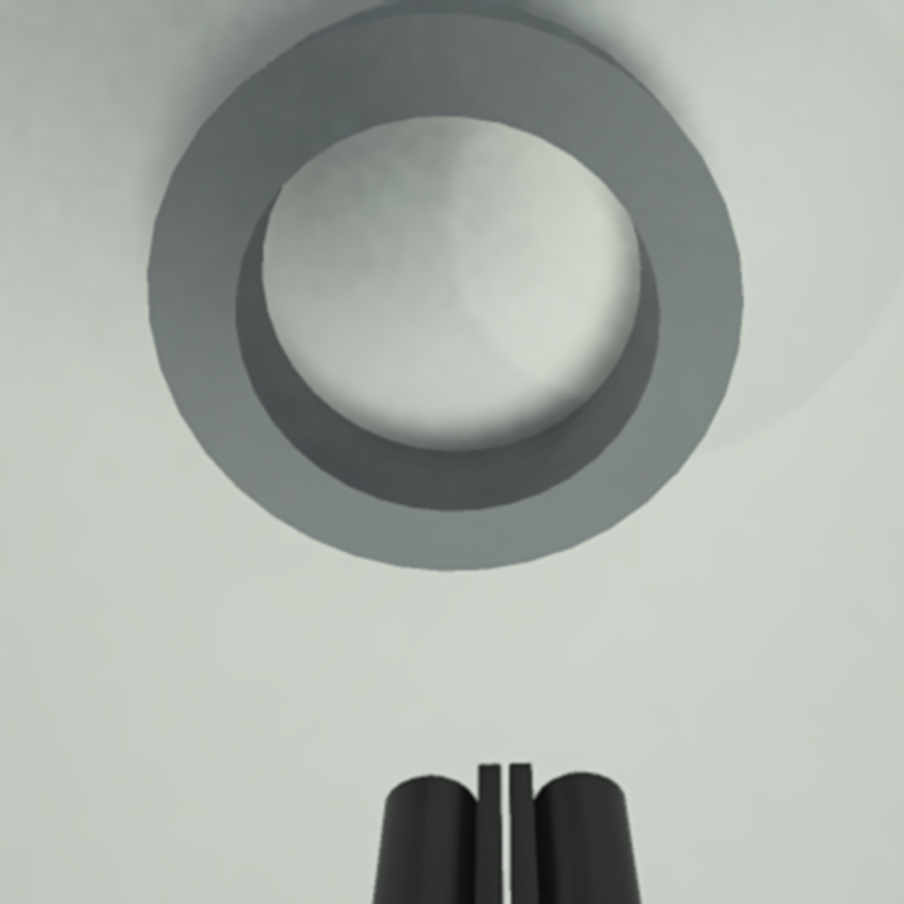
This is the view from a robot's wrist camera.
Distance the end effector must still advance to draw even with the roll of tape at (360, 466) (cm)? 10.0
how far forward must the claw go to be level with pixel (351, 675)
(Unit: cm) 11.8
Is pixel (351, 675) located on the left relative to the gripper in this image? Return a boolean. true
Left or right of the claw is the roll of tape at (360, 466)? left
